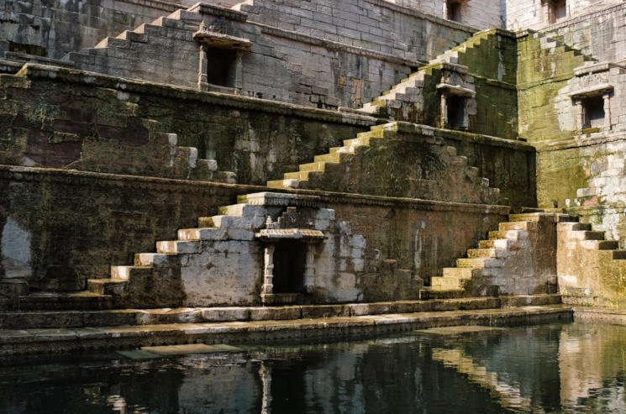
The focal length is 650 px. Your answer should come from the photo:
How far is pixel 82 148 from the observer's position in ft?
30.3

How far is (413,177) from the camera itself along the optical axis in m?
12.1

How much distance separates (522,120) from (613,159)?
3.54 meters

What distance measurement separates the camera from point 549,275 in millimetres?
13231

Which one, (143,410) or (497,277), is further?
(497,277)

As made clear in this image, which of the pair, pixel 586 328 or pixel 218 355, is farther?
pixel 586 328

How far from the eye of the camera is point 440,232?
484 inches

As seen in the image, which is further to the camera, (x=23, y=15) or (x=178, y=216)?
(x=23, y=15)

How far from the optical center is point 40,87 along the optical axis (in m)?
9.12

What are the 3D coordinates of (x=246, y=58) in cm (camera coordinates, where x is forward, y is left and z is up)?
(1401, 143, 322)

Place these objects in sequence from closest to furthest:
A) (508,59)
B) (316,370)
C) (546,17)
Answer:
(316,370) < (508,59) < (546,17)

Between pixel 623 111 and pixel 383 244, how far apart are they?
298 inches

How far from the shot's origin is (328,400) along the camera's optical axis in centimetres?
571

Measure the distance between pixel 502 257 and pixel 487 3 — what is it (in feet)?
41.5

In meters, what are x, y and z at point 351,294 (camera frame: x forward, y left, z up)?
(10.52, -0.62, -1.40)

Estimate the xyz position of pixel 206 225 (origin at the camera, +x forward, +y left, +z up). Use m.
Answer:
(9.94, 1.62, -0.28)

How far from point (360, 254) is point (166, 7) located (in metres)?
8.10

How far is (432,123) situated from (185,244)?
8.26 m

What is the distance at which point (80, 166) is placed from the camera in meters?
9.17

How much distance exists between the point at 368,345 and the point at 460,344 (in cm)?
128

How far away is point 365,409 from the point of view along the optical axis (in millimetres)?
5456

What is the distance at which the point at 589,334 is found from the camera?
33.5 ft

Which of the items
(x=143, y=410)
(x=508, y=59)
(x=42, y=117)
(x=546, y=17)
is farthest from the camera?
(x=546, y=17)
